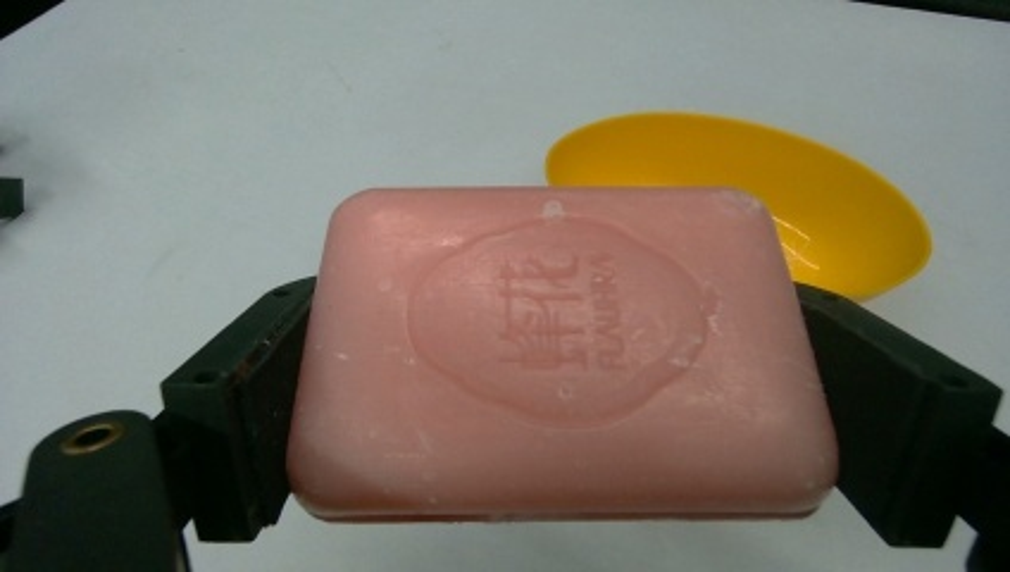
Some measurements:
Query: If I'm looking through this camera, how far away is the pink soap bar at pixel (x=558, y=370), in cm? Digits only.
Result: 6.9
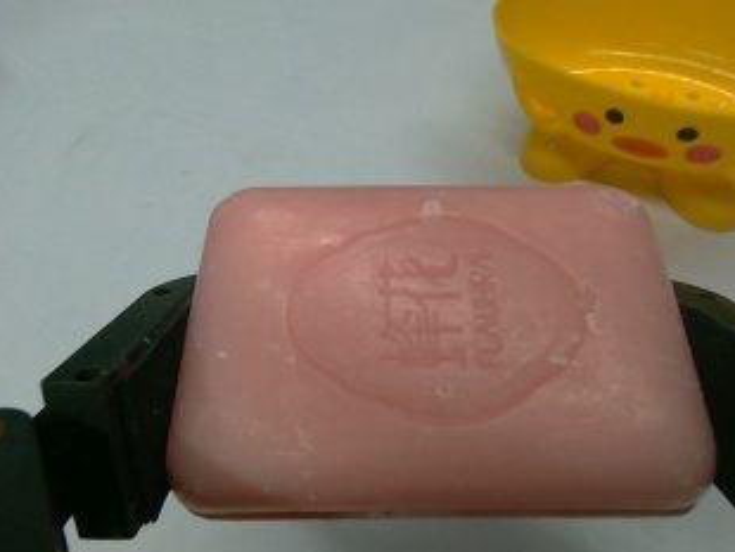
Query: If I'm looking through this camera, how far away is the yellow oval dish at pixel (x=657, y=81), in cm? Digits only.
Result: 20.1
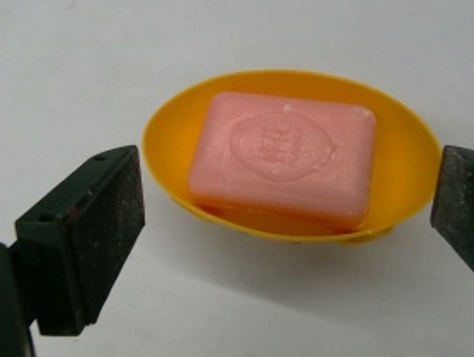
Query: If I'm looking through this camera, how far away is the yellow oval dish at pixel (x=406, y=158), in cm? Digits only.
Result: 16.1
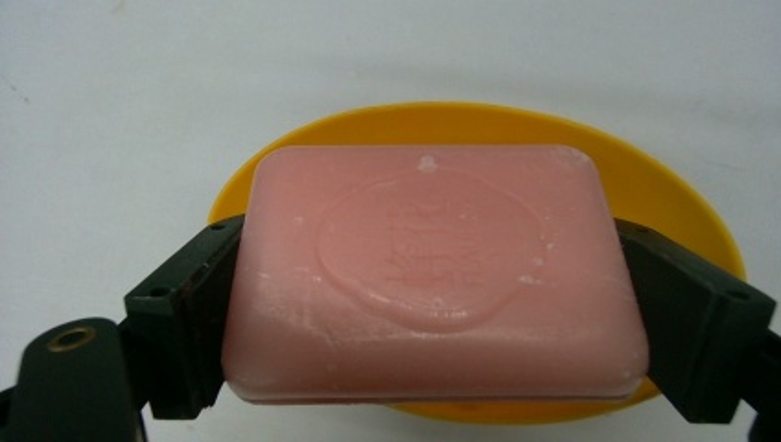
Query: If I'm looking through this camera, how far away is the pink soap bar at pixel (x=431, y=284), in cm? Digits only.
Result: 6.9
